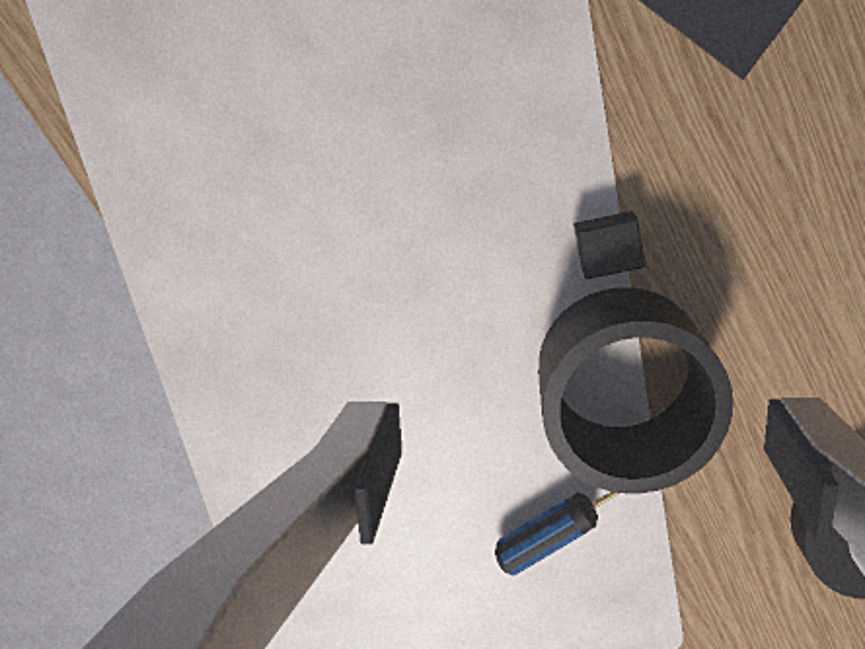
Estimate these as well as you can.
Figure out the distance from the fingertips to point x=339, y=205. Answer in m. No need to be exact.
0.23 m
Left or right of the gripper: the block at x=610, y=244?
right
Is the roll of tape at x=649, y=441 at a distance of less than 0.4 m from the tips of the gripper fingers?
yep
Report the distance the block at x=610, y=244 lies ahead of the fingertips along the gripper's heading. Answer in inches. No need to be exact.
7 in
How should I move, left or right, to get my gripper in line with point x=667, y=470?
right
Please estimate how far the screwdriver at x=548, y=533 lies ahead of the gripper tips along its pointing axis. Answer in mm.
173 mm
